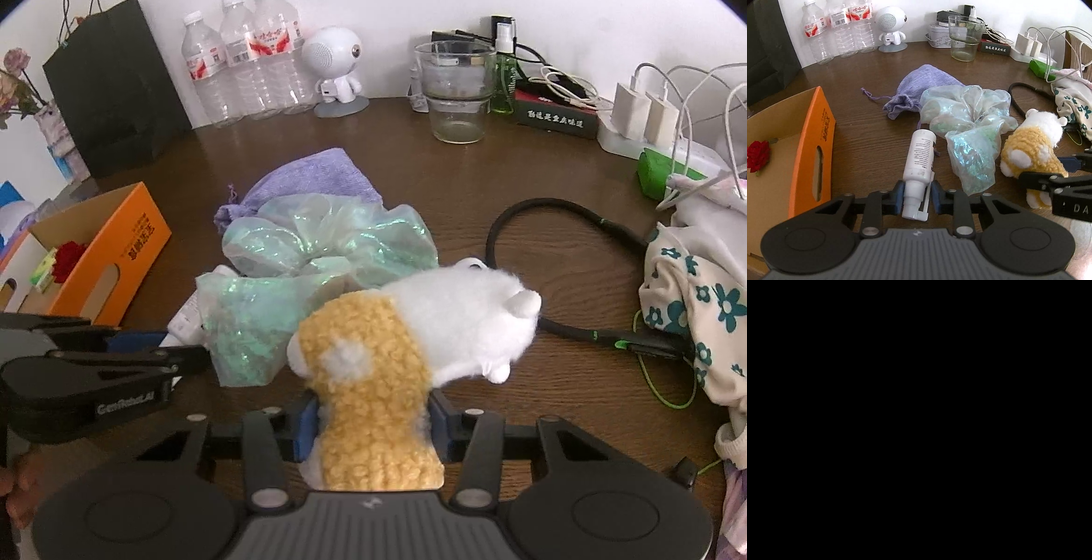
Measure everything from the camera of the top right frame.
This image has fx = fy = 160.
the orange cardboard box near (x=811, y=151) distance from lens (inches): 5
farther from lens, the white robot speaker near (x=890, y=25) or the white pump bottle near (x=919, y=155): white robot speaker
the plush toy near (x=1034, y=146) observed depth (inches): 5
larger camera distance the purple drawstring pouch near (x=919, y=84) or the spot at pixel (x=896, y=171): purple drawstring pouch near (x=919, y=84)
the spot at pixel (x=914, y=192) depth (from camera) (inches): 5
